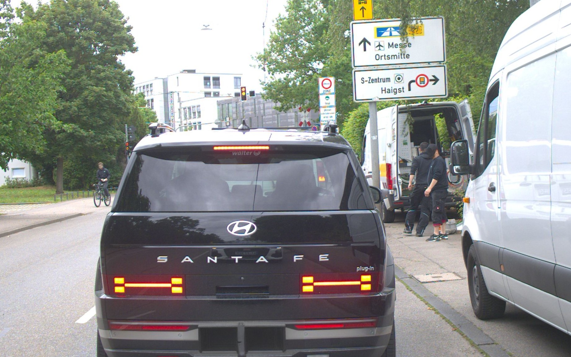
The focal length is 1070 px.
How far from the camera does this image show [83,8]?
194 ft

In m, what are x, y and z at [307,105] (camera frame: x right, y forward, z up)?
(1.28, 63.21, 4.31)

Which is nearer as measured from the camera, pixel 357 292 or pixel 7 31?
pixel 357 292

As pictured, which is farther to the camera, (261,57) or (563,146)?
(261,57)

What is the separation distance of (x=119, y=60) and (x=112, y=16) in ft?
8.25

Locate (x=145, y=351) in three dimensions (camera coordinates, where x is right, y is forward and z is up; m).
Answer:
(-0.79, 5.99, -0.96)

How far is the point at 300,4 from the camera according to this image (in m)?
61.6

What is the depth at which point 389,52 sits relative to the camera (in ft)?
75.1

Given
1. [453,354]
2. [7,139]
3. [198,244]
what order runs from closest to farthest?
[198,244] → [453,354] → [7,139]

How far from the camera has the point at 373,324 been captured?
6044 mm

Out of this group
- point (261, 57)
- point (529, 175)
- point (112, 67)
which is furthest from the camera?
point (261, 57)

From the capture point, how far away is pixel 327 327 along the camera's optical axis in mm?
6022

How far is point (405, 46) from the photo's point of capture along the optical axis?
74.9ft

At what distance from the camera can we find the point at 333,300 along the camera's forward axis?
6047mm

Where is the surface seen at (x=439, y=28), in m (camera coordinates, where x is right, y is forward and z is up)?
(3.27, 22.70, 3.17)

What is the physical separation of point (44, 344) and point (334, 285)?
12.1ft

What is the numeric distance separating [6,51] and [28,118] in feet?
8.07

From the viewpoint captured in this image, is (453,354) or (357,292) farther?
(453,354)

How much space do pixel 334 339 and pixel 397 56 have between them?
56.9 feet

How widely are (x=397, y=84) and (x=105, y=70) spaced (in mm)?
37650

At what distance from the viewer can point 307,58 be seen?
6300cm

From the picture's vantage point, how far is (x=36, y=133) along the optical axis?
3813 centimetres

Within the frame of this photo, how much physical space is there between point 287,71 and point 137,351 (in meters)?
56.6
